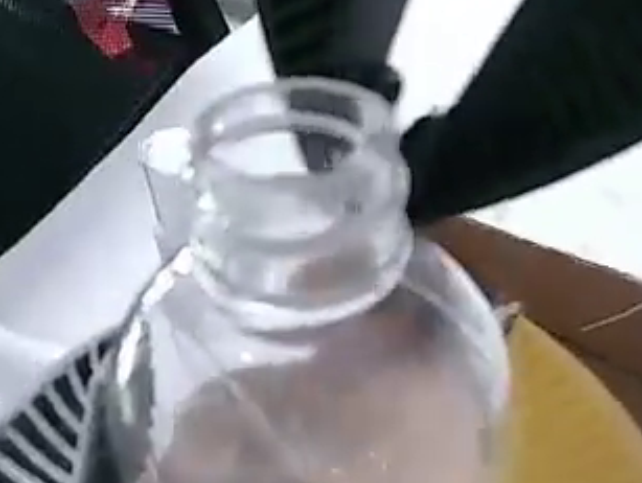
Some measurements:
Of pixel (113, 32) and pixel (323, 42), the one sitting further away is pixel (113, 32).
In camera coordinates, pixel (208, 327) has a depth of ten centimetres.
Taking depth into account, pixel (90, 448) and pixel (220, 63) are forty-nine centimetres apart.
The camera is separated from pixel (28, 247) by fifty-one centimetres.
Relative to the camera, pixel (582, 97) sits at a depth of ten centimetres.
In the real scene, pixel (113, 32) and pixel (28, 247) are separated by twenty centimetres, point to point.
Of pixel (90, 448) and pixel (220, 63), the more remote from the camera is pixel (220, 63).
